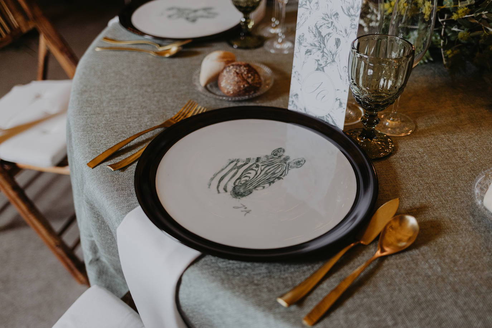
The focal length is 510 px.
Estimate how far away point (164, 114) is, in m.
0.806
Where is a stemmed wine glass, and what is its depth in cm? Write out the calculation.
Location: (377, 85)
Opposite edges: (369, 157), (384, 35)
Span in the image = sqrt((384 - 369)^2 + (157 - 35)^2) = 123 px
Actual span: about 16.1 cm
Depth = focal length * actual span / span in the image = 510 * 16.1 / 123 = 66.8 cm
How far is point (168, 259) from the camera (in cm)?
58.3
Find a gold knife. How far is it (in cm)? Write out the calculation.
Location: (326, 267)
Opposite edges: (284, 305), (399, 203)
Span in the image = sqrt((399 - 284)^2 + (305 - 203)^2) = 154 px
Actual span: about 17.6 cm
Depth = focal length * actual span / span in the image = 510 * 17.6 / 154 = 58.3 cm
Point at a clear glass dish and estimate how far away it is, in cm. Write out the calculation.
Location: (220, 95)
Opposite edges: (198, 90), (272, 78)
Span in the image = sqrt((272 - 198)^2 + (90 - 78)^2) = 75 px
Actual span: about 12.7 cm
Depth = focal length * actual span / span in the image = 510 * 12.7 / 75 = 86.4 cm
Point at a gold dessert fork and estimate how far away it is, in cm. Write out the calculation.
Location: (165, 123)
Opposite edges: (87, 164), (197, 104)
Span in the image = sqrt((197 - 87)^2 + (164 - 104)^2) = 125 px
Actual span: about 19.1 cm
Depth = focal length * actual span / span in the image = 510 * 19.1 / 125 = 77.9 cm
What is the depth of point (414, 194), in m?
0.652
